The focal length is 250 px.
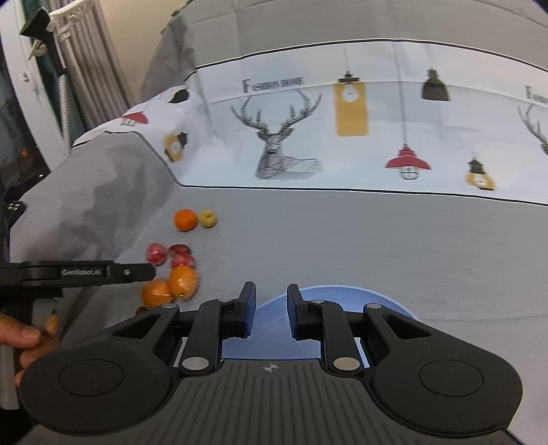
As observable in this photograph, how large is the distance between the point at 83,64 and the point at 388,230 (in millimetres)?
1043

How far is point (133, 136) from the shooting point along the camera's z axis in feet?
1.30

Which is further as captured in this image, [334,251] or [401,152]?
[401,152]

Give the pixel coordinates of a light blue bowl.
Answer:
(377, 299)

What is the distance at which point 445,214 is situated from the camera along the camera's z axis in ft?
0.98

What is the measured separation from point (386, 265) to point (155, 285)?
0.889ft

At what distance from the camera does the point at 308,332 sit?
97 millimetres

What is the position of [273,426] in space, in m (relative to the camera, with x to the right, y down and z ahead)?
(0.000, 0.037, 0.038)

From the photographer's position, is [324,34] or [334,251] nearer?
[334,251]

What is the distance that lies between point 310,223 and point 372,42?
0.37m

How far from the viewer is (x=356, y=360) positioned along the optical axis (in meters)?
0.06

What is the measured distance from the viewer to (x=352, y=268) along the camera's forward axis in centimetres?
28.1

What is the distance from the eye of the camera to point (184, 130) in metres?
0.49

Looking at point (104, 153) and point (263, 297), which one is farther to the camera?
point (104, 153)

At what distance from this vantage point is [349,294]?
0.23 meters

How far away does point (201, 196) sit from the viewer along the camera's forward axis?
45.8 cm

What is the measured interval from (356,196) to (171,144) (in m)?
0.36

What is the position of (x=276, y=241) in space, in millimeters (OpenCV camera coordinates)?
(5, 15, 339)

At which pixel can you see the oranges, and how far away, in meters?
(183,282), 0.281 meters
